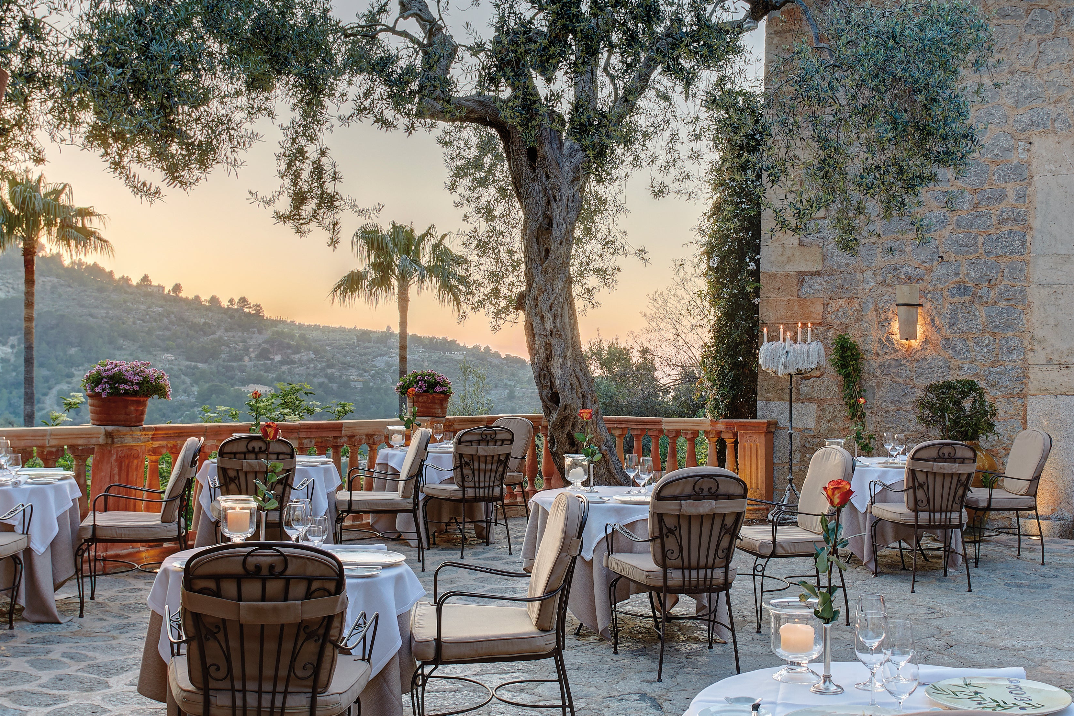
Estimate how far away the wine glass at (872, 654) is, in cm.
248.0
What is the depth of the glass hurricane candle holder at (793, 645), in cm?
256.8
